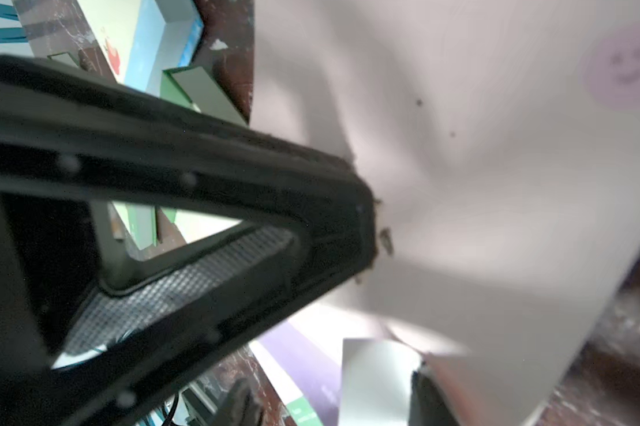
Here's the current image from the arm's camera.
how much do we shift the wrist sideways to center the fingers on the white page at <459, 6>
right: 2.0 cm
